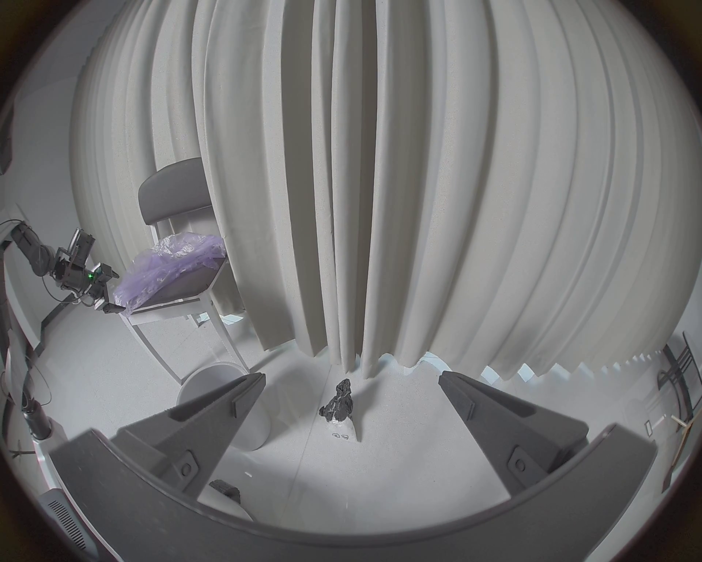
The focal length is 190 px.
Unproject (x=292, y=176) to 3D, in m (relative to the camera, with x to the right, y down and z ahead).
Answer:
(-0.132, -0.237, 0.386)

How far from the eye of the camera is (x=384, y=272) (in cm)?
44.2

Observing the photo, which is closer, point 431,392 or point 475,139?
point 475,139

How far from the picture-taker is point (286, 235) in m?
0.467

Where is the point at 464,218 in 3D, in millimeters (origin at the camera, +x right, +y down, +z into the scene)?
(260, -141, 383)

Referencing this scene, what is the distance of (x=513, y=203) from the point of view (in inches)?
13.13

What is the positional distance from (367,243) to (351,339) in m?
0.311

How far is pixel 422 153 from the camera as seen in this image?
37.3 centimetres

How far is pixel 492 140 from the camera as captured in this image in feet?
1.002

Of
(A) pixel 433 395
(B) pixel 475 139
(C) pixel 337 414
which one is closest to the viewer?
(B) pixel 475 139

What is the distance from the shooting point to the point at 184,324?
0.868m

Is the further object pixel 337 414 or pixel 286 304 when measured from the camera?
pixel 286 304

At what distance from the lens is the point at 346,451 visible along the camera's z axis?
0.462 m

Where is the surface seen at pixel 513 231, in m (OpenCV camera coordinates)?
(0.387, -0.116, 0.355)

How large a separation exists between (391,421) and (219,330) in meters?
0.641

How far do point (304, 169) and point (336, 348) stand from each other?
1.837ft

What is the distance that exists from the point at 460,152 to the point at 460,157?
0.011 metres

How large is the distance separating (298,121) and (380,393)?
2.764 feet

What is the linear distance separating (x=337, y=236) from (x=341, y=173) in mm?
132

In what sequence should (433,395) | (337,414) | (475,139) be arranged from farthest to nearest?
(433,395), (337,414), (475,139)

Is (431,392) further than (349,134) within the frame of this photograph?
Yes

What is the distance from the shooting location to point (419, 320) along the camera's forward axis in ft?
1.875

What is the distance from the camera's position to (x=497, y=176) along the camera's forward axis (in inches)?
13.36
